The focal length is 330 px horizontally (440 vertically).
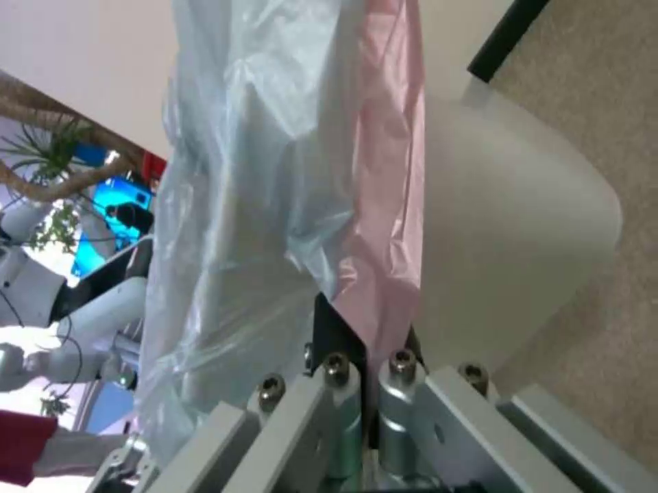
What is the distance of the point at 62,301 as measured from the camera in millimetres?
1393

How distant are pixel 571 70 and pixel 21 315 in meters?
1.86

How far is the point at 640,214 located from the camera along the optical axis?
0.42 m

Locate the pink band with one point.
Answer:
[388,206]

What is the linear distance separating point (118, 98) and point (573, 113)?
0.84m

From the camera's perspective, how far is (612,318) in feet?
1.37

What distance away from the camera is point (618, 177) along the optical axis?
1.471 ft

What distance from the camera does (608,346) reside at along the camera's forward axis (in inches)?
16.26

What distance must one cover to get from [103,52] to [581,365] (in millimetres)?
887

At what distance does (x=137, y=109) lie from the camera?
2.307 feet

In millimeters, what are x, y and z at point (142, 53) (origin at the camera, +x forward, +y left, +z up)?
(645, 368, 281)

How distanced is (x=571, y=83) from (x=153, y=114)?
2.596 ft

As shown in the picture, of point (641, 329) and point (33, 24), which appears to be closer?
point (641, 329)

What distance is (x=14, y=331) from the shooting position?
1.29 m

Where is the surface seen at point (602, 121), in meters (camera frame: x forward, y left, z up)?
(0.486, -0.398, 0.136)

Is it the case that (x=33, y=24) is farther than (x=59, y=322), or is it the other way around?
(x=59, y=322)

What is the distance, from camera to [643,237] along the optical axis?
1.344ft

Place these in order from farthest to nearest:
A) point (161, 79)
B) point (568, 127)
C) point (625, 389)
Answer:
point (161, 79), point (568, 127), point (625, 389)
